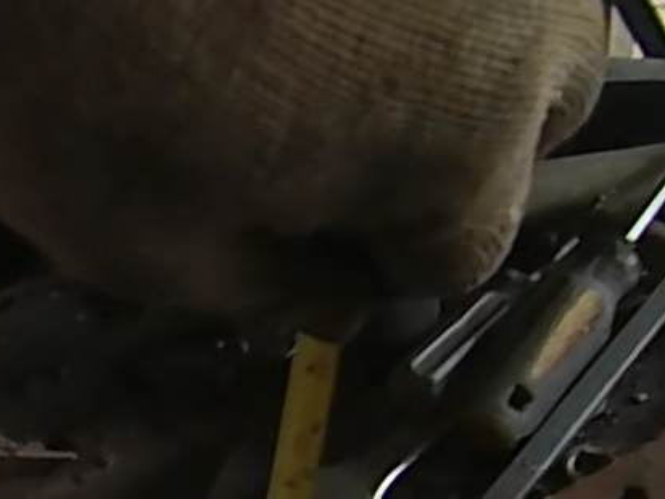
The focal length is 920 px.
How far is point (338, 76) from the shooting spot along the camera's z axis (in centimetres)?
10.8

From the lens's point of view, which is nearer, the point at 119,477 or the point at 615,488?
the point at 615,488

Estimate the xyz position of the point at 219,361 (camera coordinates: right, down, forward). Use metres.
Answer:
(-0.050, 0.049, 0.406)

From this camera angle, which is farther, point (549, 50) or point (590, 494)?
point (590, 494)

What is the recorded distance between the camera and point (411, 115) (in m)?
0.11

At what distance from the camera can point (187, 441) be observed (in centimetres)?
36.9

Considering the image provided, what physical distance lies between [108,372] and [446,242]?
31.1 centimetres

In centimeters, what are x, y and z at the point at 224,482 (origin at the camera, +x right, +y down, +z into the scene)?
(-4.0, 8.6, 33.8)

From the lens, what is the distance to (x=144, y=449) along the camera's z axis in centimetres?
36.5

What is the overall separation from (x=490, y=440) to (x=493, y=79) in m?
0.23

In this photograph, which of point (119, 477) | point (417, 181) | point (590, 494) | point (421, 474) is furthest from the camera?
point (119, 477)

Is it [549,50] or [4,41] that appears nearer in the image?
[4,41]

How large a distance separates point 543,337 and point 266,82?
24.5 cm

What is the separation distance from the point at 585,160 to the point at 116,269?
1.065 ft

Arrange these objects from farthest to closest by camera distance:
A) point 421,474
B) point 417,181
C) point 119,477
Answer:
point 119,477 → point 421,474 → point 417,181

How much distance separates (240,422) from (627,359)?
15.1 centimetres

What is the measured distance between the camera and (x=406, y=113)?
0.11 m

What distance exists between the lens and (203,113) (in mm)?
105

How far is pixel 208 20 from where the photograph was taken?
101 mm

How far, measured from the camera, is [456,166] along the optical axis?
11.8 cm

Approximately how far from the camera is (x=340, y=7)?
105 mm

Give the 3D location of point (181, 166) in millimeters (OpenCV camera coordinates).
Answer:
(-18, -10, 110)

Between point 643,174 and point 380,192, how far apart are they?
0.33m
